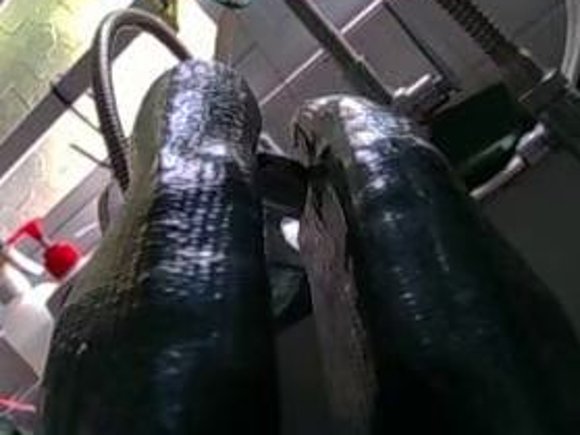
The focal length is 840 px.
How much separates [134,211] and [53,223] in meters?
0.676

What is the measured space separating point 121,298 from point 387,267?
2.1 cm

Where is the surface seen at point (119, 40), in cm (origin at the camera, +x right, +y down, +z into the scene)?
(-14.3, -14.8, 68.0)

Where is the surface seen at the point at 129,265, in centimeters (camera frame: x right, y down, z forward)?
(-1.3, 0.4, 6.5)

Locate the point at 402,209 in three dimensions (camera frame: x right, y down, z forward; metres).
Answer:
(0.009, -0.001, 0.072)

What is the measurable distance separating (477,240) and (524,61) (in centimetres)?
33.1

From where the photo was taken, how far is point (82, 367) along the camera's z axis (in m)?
0.061

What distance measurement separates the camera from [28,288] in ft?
2.230

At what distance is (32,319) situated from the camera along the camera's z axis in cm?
67.6

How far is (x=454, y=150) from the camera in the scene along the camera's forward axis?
492 millimetres

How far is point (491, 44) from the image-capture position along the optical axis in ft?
1.249

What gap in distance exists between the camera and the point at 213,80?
0.303ft

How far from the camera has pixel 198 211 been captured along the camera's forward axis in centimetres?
6.9

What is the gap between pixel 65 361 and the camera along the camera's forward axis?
0.063m

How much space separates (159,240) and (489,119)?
44.7 cm

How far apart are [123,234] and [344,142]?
26mm

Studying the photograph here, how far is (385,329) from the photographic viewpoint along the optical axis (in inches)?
2.56
